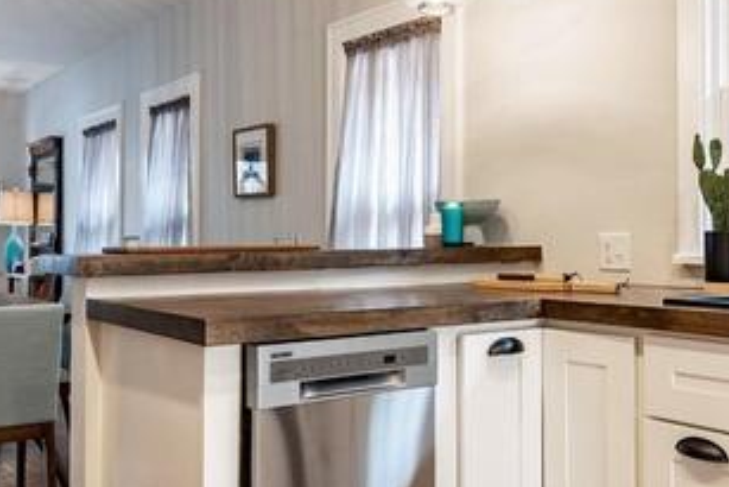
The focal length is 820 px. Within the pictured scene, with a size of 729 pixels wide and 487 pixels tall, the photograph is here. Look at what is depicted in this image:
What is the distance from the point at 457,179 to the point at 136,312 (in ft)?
5.65

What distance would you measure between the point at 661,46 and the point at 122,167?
4795 mm

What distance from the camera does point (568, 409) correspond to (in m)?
1.96

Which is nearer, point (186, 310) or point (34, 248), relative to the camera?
point (186, 310)

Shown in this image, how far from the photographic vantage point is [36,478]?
4058 millimetres

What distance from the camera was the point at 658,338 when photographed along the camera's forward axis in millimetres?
1746

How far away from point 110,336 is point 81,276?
0.51 feet

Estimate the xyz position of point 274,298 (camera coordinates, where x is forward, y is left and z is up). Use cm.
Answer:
(200, 21, -13)

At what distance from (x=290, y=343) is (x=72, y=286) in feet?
2.45

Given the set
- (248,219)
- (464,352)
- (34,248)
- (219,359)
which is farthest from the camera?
(34,248)

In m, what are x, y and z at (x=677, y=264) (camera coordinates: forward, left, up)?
(2.37, -0.95, -0.07)

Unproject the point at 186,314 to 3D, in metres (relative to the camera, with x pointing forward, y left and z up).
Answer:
(1.63, 0.34, -0.14)

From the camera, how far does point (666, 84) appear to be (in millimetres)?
2423

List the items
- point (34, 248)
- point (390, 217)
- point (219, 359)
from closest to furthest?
point (219, 359) → point (390, 217) → point (34, 248)

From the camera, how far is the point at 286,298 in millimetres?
1993

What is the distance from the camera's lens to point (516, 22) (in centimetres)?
298

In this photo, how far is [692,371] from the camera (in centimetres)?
167

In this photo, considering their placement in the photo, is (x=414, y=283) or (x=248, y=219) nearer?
(x=414, y=283)

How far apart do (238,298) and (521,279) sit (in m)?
1.00

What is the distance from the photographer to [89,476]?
2088 millimetres

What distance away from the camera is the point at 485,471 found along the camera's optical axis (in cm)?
193

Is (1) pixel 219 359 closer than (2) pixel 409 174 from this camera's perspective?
Yes

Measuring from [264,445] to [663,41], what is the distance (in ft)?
5.61
